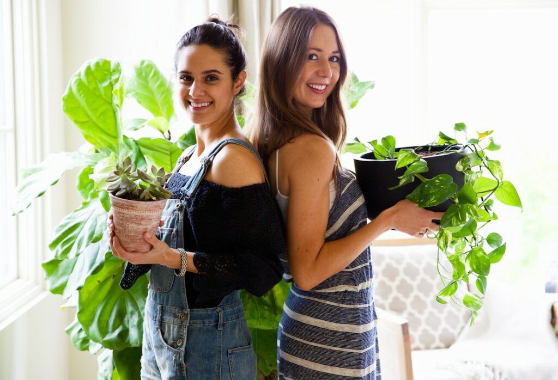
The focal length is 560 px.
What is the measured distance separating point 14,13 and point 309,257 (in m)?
1.65

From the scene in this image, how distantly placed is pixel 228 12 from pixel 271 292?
4.72 feet

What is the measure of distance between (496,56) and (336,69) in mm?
2371

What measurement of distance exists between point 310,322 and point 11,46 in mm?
1646

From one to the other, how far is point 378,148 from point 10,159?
59.6 inches

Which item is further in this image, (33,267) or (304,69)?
(33,267)

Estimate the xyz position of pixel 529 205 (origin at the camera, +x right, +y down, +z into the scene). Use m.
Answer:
(1.60, 0.10, 3.55)

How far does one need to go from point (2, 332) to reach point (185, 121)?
1.31 metres

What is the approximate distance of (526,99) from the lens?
3434 millimetres

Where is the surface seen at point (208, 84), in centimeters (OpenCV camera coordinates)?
(-16, -24, 124)

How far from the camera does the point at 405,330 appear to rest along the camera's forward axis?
1857mm

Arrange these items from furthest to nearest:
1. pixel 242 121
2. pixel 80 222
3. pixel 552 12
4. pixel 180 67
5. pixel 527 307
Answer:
pixel 552 12 → pixel 527 307 → pixel 242 121 → pixel 80 222 → pixel 180 67

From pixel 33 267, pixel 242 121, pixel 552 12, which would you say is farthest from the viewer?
pixel 552 12

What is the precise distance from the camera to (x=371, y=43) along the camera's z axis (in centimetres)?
327

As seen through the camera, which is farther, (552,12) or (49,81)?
(552,12)

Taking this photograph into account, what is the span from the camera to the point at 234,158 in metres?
1.18

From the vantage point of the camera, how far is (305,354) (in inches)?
52.0

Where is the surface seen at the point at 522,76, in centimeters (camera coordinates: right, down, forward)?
(150, -70, 342)

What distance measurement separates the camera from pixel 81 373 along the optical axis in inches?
104

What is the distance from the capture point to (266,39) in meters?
1.39

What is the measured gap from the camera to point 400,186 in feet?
4.16

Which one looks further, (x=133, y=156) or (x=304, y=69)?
(x=133, y=156)

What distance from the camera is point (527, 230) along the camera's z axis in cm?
359
